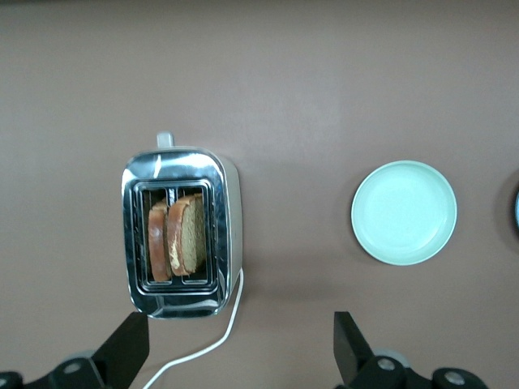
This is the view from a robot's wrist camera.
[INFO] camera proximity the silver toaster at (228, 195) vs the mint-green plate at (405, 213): silver toaster
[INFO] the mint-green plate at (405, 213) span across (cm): 20
